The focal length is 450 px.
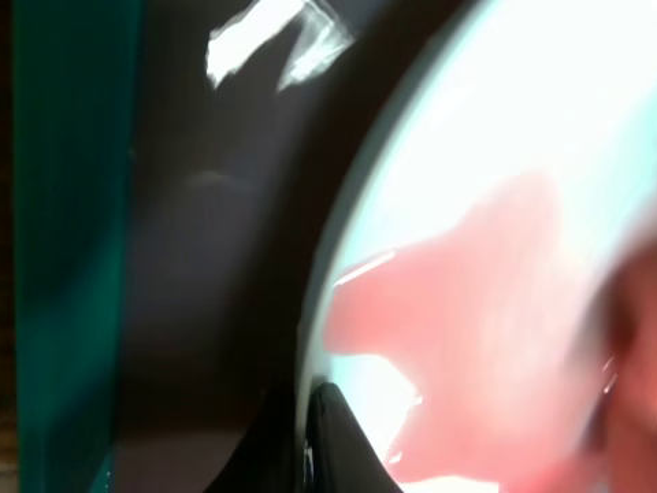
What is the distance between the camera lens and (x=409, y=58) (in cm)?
8.0

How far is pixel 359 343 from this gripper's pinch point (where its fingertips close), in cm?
1.8

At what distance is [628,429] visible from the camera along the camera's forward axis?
129 millimetres

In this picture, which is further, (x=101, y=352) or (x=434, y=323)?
(x=434, y=323)

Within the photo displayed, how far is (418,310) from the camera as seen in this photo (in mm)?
99

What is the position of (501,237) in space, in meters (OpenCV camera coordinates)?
(0.038, -0.002, 0.100)

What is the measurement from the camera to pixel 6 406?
2.87 inches

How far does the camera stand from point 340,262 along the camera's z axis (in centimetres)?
8.8

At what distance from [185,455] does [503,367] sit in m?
0.08

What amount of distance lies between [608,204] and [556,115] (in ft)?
0.10

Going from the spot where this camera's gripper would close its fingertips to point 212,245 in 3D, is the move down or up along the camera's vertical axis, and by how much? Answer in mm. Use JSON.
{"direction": "up", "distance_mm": 34}

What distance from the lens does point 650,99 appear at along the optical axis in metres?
0.10

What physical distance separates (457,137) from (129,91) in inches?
2.36

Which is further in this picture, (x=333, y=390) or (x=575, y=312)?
(x=575, y=312)

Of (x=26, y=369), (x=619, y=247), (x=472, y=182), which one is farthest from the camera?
(x=619, y=247)

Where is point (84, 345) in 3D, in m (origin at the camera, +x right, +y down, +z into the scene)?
(-0.041, 0.017, 0.072)

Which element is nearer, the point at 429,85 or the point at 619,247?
the point at 429,85

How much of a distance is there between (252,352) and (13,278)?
43 millimetres

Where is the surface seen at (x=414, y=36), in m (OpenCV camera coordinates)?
(0.015, -0.037, 0.079)

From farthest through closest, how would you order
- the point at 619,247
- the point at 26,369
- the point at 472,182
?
1. the point at 619,247
2. the point at 472,182
3. the point at 26,369

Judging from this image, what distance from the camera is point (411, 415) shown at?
0.11m

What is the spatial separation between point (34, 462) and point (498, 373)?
0.10 m

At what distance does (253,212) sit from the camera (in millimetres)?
77

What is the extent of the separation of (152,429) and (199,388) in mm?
13

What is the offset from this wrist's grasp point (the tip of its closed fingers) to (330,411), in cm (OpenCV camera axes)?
(0.6, -0.5, -1.7)

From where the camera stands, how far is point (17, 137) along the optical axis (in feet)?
0.20

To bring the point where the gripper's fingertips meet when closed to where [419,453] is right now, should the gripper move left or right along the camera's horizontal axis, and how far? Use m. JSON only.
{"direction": "right", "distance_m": 0.029}
